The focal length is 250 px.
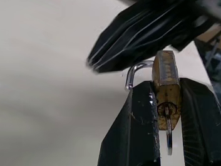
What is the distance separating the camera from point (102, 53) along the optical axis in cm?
12.8

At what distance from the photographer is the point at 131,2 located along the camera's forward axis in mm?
182

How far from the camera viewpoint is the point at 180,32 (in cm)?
15.3

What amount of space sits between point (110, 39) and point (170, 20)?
41 millimetres

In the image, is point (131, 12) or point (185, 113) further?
point (131, 12)

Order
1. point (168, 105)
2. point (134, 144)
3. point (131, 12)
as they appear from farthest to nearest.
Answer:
point (131, 12) → point (168, 105) → point (134, 144)

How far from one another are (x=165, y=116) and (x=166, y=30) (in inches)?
2.55

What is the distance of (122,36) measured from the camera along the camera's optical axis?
132mm

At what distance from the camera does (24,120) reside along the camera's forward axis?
0.724 ft

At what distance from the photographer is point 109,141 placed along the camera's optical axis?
0.224ft

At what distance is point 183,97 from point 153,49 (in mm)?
56

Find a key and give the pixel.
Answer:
[168, 137]

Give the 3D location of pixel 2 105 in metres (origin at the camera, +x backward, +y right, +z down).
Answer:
(-0.225, -0.091, 0.018)

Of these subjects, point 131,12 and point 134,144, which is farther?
point 131,12

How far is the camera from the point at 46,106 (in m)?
0.238

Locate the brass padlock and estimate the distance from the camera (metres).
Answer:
(166,92), 0.092 metres

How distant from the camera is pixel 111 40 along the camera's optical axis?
0.130 m

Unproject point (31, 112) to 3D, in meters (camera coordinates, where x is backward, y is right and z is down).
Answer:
(-0.228, -0.068, 0.026)
